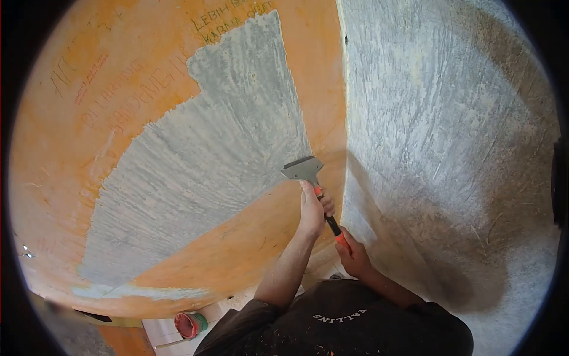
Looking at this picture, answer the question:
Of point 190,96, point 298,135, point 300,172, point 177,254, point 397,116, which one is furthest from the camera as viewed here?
point 177,254

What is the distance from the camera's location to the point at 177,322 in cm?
105.9

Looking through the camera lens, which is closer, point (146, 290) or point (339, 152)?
point (339, 152)

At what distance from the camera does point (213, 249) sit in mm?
520

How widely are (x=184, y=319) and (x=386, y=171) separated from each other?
191.0 cm

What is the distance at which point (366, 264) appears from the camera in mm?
397

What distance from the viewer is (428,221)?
0.269 m

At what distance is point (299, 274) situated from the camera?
15.39 inches

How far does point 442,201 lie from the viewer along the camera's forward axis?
8.24 inches

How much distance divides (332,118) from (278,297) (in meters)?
0.413

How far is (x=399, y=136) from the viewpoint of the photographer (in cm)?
24.8

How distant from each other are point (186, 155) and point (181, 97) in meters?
0.095

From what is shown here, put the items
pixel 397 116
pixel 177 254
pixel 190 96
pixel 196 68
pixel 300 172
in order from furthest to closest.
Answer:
1. pixel 177 254
2. pixel 300 172
3. pixel 397 116
4. pixel 190 96
5. pixel 196 68

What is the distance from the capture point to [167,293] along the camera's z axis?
2.153 ft

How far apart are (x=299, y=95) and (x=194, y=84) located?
0.542 feet

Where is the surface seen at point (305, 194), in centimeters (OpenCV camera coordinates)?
(3.8, 2.3, 39.0)

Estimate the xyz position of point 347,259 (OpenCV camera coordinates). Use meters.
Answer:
(0.149, 0.189, 0.412)

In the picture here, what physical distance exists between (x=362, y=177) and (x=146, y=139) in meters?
0.487

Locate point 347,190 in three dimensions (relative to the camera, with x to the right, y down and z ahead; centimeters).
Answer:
(21.7, 2.4, 64.2)

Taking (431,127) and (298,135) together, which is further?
(298,135)

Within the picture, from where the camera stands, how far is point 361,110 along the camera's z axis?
0.305m

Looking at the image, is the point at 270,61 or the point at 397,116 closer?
the point at 270,61

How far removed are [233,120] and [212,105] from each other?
0.044 metres
